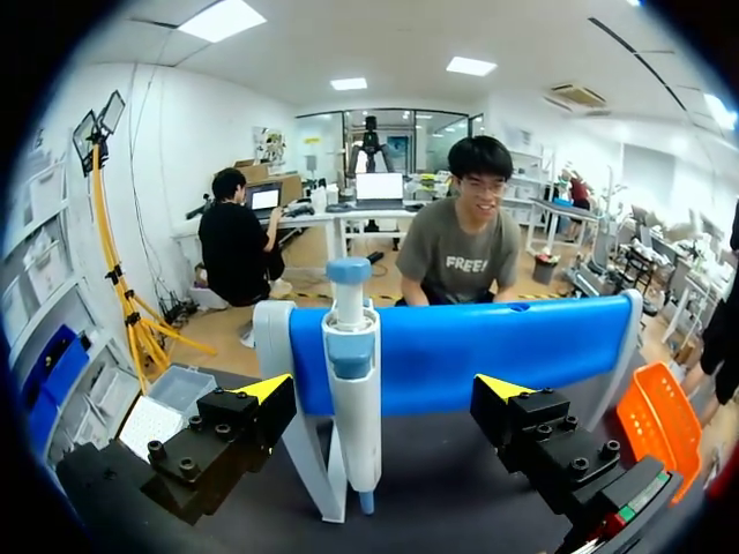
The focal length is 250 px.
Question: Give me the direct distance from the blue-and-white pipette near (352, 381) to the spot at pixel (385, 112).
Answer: about 5.96 metres

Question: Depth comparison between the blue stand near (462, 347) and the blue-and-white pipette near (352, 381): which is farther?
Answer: the blue stand

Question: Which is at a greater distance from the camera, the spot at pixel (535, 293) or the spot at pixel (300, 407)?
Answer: the spot at pixel (535, 293)

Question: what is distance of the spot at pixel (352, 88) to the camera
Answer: about 3.37 metres

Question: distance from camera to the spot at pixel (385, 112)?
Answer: about 4.49 metres

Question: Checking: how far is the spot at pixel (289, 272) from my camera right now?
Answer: about 2.45 metres

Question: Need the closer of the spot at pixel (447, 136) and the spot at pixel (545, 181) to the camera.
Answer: the spot at pixel (545, 181)

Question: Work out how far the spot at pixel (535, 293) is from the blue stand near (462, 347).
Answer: about 2.39 metres

